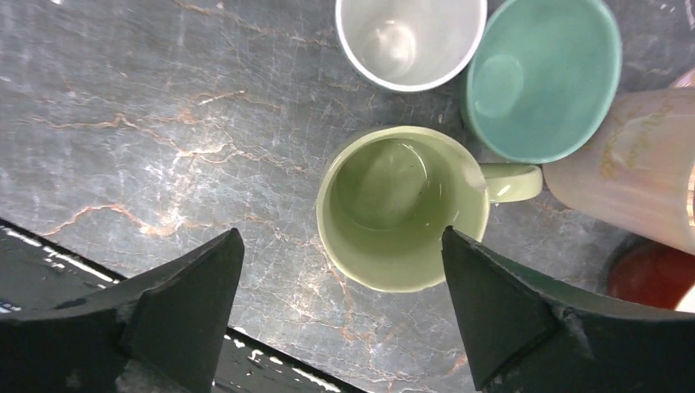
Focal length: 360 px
Operator: whats the distance gripper tips -> the beige-pink cup at x=624, y=180
Answer in cm. A rough figure will do.
Robot: 15
Operator: whats the distance gripper tips -> the light green cup at x=406, y=184
Answer in cm. A rough figure will do.
Robot: 12
Operator: whats the distance gripper tips -> the teal cup at x=542, y=78
Answer in cm. A rough figure will do.
Robot: 19
Operator: whats the distance gripper tips -> the white cup at x=409, y=38
Answer in cm. A rough figure will do.
Robot: 16
